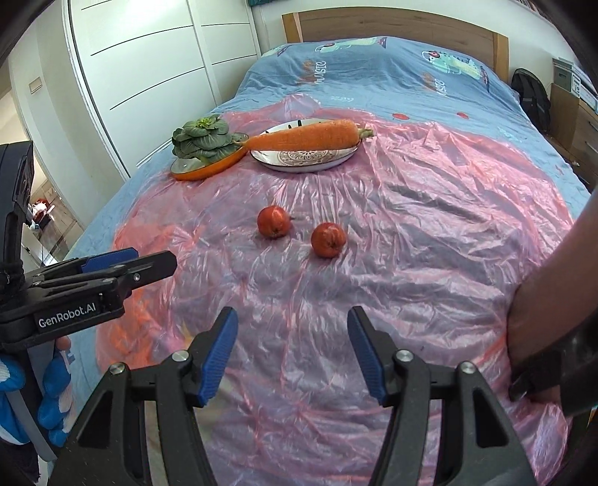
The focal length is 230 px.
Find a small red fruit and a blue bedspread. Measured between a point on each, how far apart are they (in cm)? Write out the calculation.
Small red fruit: pixel (329, 238), depth ≈ 20.3 cm
Blue bedspread: pixel (406, 81), depth ≈ 64.1 cm
Gap in the image plane ≈ 77.8 cm
Depth gap = 64.1 - 20.3 = 43.8 cm
Total distance = sqrt(gap in the image plane^2 + depth gap^2) = sqrt(77.8^2 + 43.8^2) = 89.3 cm
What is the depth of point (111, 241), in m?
0.313
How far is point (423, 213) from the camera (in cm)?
21.4
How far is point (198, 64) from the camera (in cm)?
86.8
